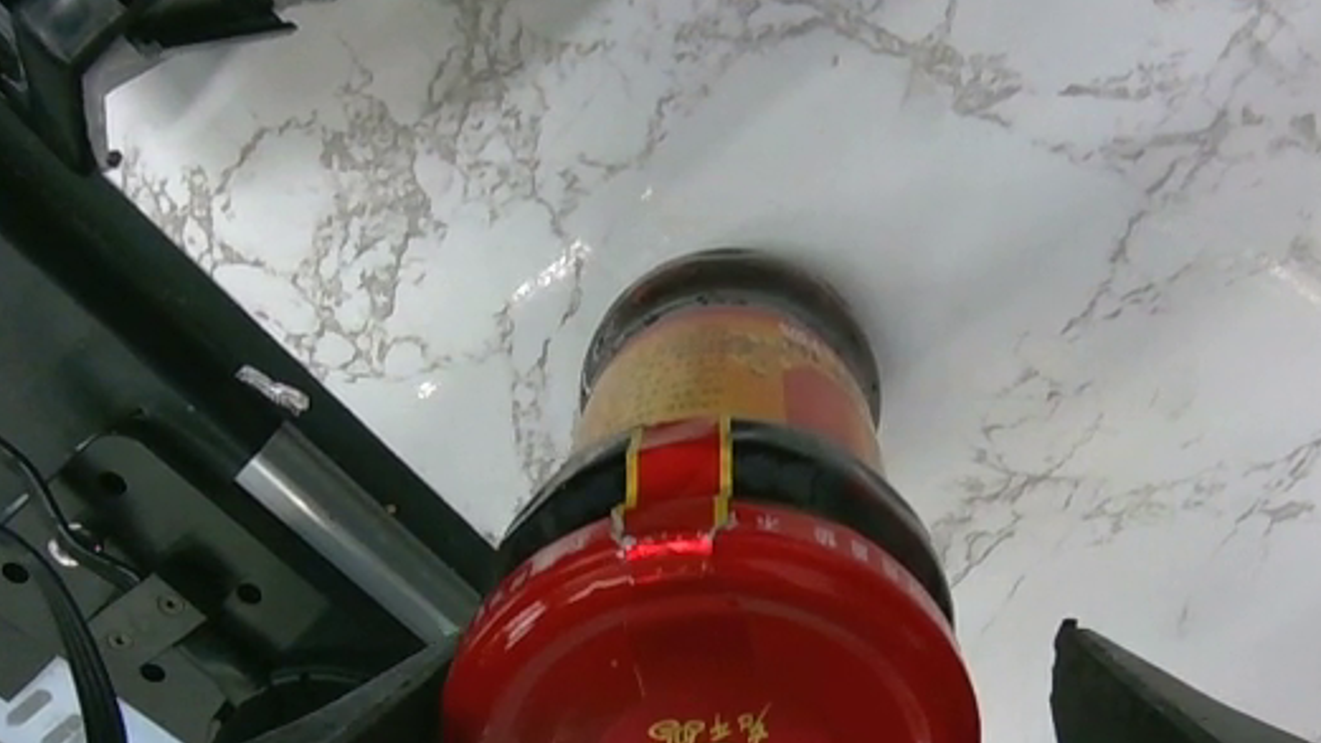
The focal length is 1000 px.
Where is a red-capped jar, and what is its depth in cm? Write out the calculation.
Pixel: (713, 721)
Edge pixels: (518, 522), (977, 714)
Span in pixels = sqrt((977 - 518)^2 + (714 - 522)^2) = 498 px
Real span: about 6.1 cm
Distance = focal length * real span / span in pixels = 1000 * 6.1 / 498 = 12.2 cm
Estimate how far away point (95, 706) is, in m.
0.248
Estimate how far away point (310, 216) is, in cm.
21.7
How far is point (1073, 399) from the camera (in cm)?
24.4
